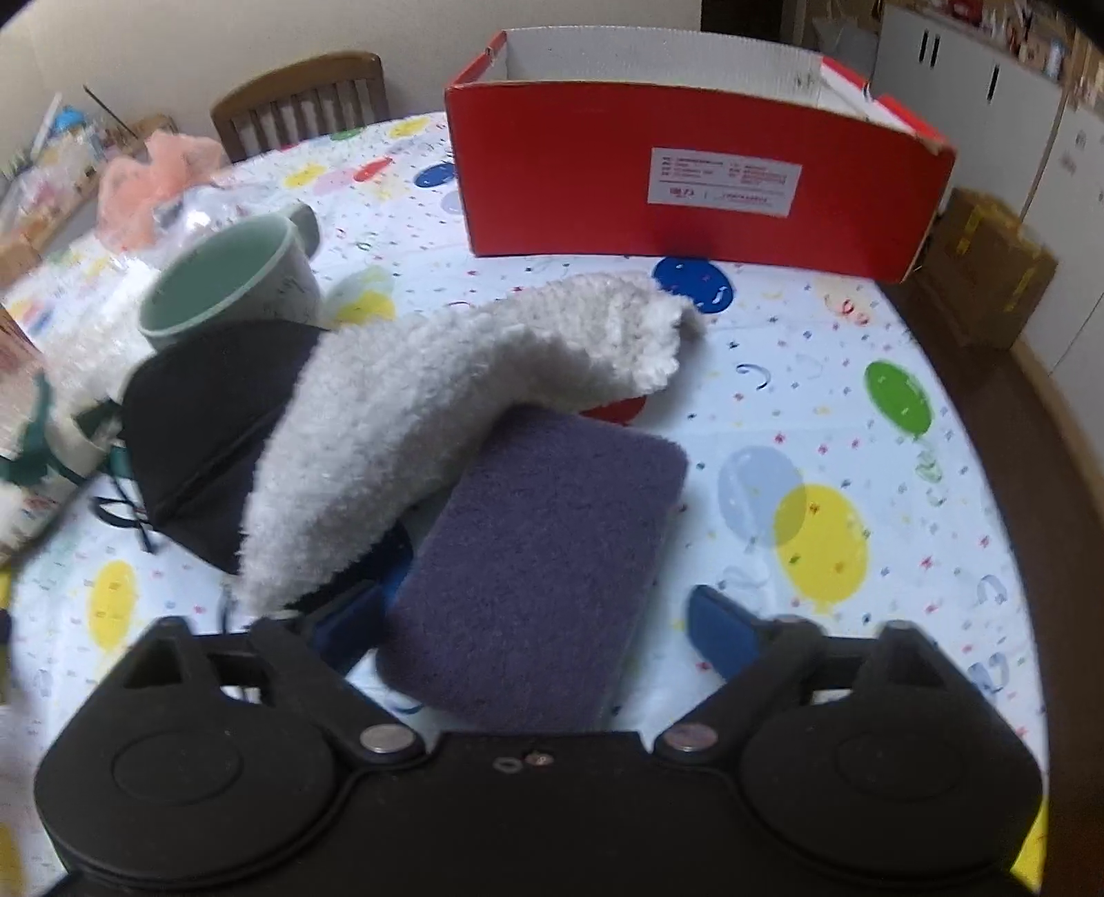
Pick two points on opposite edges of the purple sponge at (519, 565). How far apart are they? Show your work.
True size ≈ 6.4 cm
Opposite edges: (429, 534), (643, 609)
Size in the image = √((643 − 429)² + (609 − 534)²) = 227 px
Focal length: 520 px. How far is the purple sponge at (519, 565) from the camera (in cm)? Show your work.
Distance = focal length × true size ÷ size in the image = 520 × 6.4 ÷ 227 = 14.7 cm
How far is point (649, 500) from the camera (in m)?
0.150
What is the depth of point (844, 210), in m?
0.224
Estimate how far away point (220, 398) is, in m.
0.164
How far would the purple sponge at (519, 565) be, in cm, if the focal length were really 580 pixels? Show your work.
Distance = focal length × true size ÷ size in the image = 580 × 6.4 ÷ 227 = 16.4 cm
